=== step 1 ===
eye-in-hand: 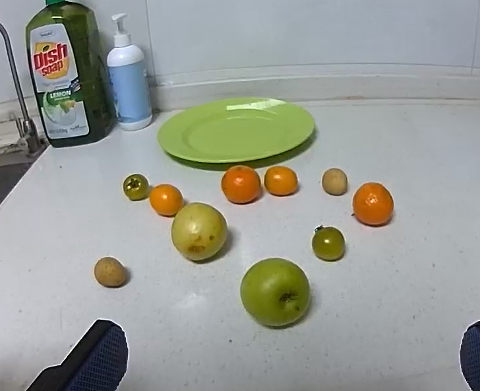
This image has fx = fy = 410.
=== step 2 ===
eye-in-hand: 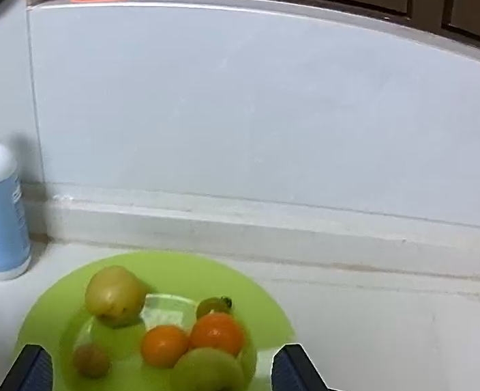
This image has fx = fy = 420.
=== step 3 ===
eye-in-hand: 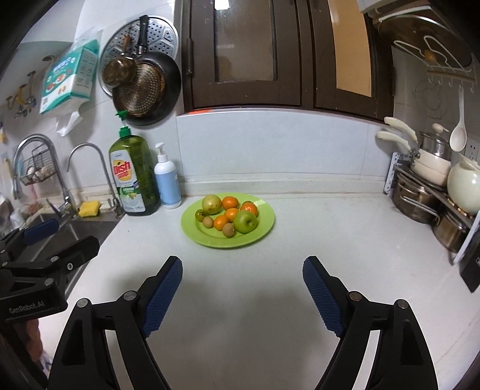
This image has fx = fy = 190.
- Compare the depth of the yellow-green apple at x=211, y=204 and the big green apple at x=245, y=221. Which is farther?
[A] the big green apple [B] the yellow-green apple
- [B]
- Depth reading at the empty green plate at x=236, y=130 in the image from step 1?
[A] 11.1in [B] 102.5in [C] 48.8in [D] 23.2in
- [D]
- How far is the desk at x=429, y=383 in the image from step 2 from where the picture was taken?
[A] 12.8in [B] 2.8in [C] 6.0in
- [A]
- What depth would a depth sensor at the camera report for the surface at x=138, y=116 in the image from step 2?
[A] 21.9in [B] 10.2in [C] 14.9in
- [C]
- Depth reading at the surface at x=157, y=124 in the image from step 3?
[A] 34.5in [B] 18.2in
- [B]
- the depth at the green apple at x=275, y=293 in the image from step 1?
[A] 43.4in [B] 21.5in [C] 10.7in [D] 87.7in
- [C]
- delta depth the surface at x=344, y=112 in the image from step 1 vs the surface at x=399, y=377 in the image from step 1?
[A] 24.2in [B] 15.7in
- [B]
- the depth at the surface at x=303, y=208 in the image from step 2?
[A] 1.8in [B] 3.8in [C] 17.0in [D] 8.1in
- [C]
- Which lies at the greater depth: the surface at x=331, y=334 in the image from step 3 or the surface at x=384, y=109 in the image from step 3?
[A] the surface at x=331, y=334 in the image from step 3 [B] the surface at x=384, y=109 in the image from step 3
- [B]
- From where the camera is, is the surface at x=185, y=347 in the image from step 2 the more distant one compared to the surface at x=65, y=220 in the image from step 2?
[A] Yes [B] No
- [B]
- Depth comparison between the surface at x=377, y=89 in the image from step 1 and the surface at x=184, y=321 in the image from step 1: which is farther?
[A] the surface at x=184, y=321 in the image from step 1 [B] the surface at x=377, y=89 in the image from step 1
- [B]
